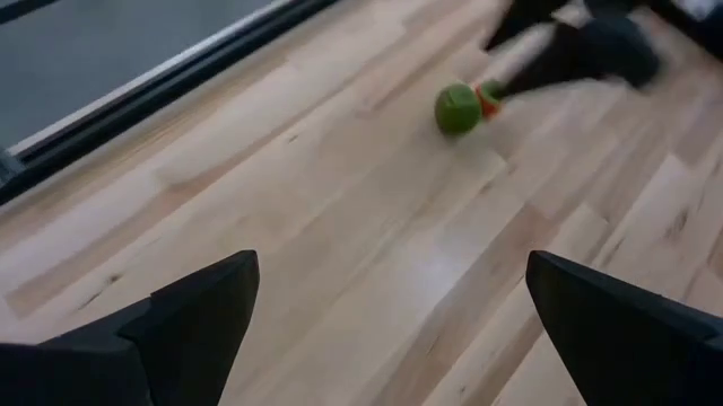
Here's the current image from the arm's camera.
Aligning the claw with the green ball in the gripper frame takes 8.3 cm right and 1.9 cm up.
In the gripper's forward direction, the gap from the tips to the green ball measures 27.7 cm.
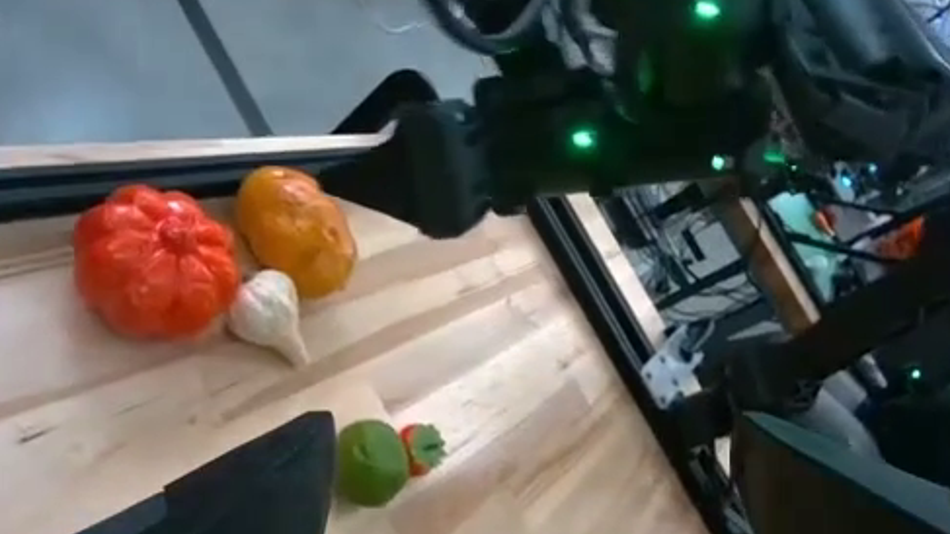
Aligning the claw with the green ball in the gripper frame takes 7.5 cm left and 13.9 cm down.
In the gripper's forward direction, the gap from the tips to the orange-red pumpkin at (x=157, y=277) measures 19.9 cm.
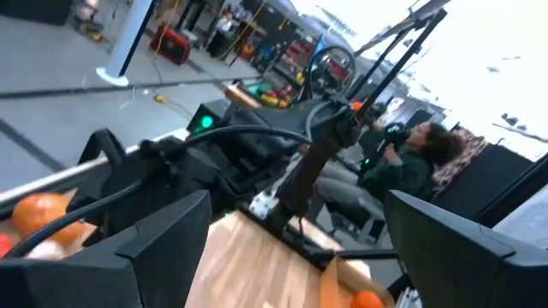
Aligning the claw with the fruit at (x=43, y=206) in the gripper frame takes 33.3 cm left and 13.9 cm down.
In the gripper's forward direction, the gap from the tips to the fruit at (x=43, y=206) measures 23.5 cm.
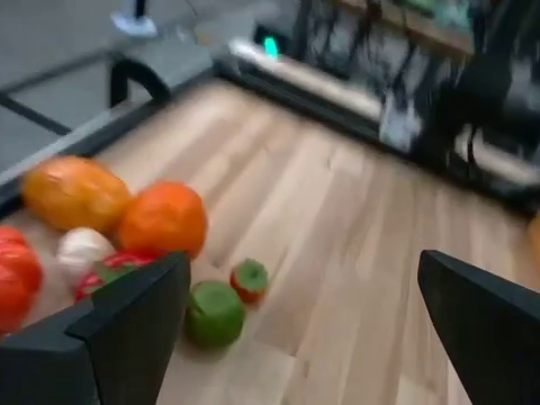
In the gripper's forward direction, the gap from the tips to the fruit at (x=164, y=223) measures 16.5 cm.
